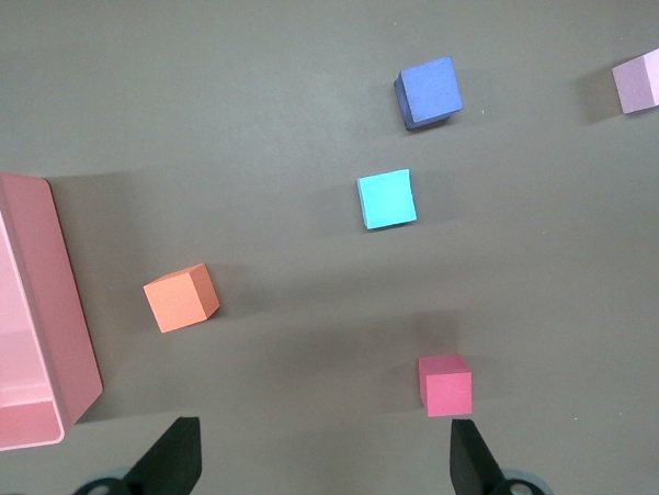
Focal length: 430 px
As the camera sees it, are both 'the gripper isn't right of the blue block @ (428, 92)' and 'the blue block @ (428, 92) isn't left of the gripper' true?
yes
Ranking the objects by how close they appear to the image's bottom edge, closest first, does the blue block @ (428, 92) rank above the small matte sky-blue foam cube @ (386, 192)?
no
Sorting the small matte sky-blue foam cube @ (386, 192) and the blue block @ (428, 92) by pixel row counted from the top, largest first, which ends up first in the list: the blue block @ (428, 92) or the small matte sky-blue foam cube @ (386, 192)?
the small matte sky-blue foam cube
